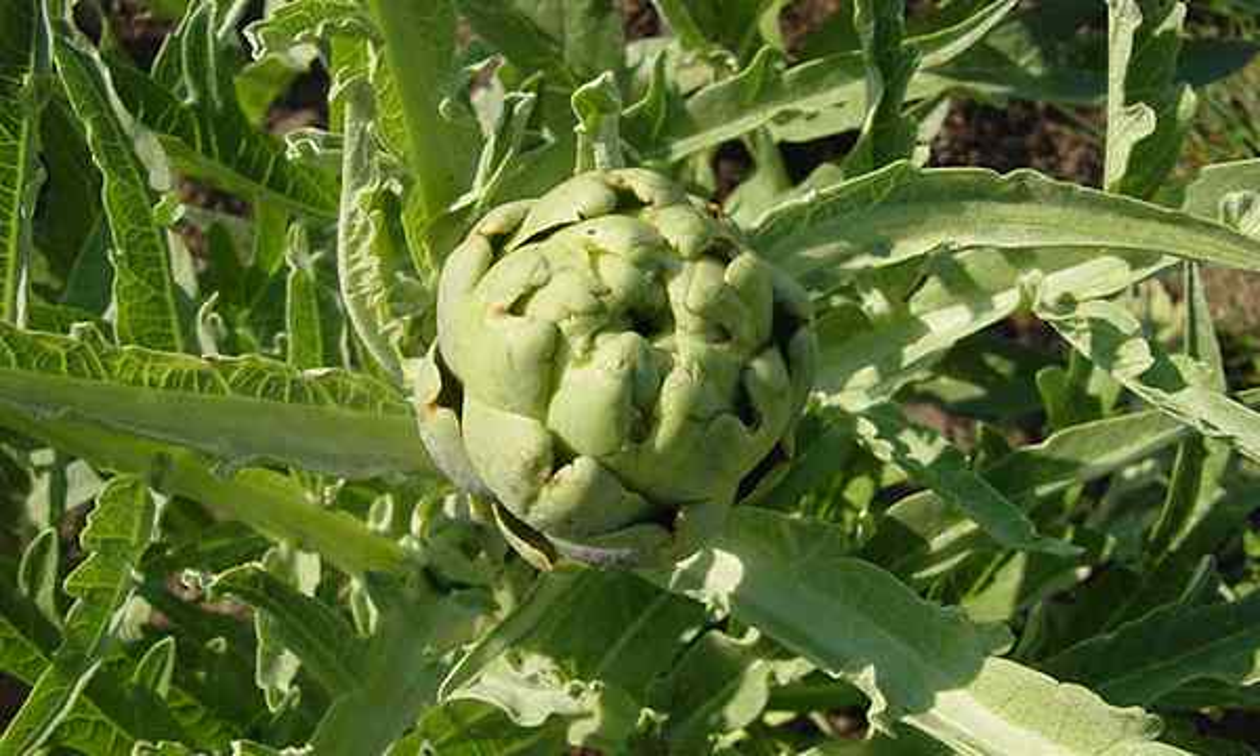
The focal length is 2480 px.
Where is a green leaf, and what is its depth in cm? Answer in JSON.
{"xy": [950, 311], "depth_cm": 71.6}
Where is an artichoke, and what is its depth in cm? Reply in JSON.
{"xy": [614, 370], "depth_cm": 56.5}
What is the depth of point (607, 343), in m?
0.569
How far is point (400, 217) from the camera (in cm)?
67.4
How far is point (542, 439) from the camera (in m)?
0.571
